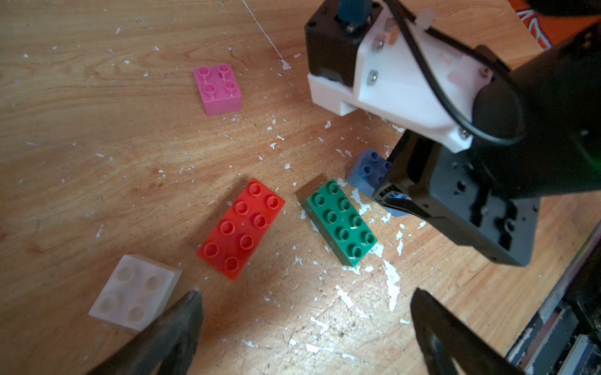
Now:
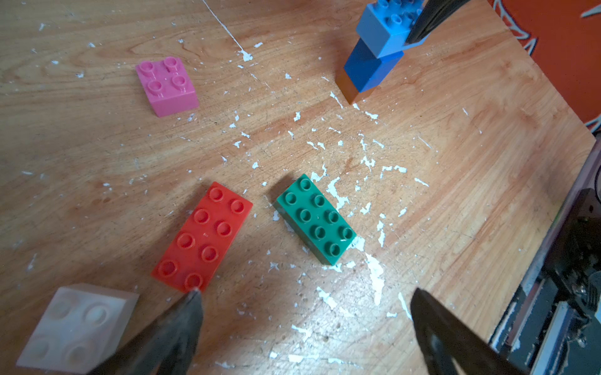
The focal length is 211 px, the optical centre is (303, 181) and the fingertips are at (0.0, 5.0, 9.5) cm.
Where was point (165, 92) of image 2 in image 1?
[216, 95]
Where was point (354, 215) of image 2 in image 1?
[375, 222]
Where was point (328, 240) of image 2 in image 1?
[351, 242]
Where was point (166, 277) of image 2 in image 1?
[209, 258]
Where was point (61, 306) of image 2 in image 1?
[126, 270]
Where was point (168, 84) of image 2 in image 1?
[220, 88]
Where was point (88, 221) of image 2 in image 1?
[144, 201]
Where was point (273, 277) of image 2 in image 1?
[296, 270]
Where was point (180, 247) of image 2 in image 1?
[222, 232]
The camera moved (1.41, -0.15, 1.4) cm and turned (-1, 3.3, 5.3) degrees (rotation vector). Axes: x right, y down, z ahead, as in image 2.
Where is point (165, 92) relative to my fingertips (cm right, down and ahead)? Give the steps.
Match in image 1: (216, 95)
Lens distortion: small
Corrected for the turn = (216, 95) rotated by (1, -3.3, -5.3) degrees = (193, 98)
Parallax in x = 193 - 165 = 28 px
Pixels from centre = 193 - 303 = -110 px
Depth = (focal length * move right - pixels from centre * move ahead) / parallax = (211 * 1.41 - (-110) * 1.4) / 28 = (297.51 - (-154)) / 28 = 451.51 / 28 = 16.1 cm
Right of the camera: about -10.6 cm
Down from the camera: about -6.4 cm
From the fingertips = (right, down, depth) - fingertips = (-10.6, -6.4, 16.1) - (0.0, 5.0, 9.5) = (-10.6, -11.4, 6.6) cm
Between the fingers? no
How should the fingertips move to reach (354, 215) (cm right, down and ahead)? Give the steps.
Match in image 1: (375, 222)
Lens distortion: small
Corrected for the turn = (375, 222) rotated by (1, -3.3, -5.3) degrees = (365, 211)
Parallax in x = 365 - 354 = 11 px
Pixels from centre = 365 - 303 = 62 px
Depth = (focal length * move right - pixels from centre * move ahead) / parallax = (211 * 1.41 - 62 * 1.4) / 11 = (297.51 - 86.8) / 11 = 210.71 / 11 = 19.2 cm
Right of the camera: about 4.7 cm
Down from the camera: about 2.9 cm
From the fingertips = (right, down, depth) - fingertips = (4.7, 2.9, 19.2) - (0.0, 5.0, 9.5) = (4.7, -2.1, 9.7) cm
Between the fingers? no
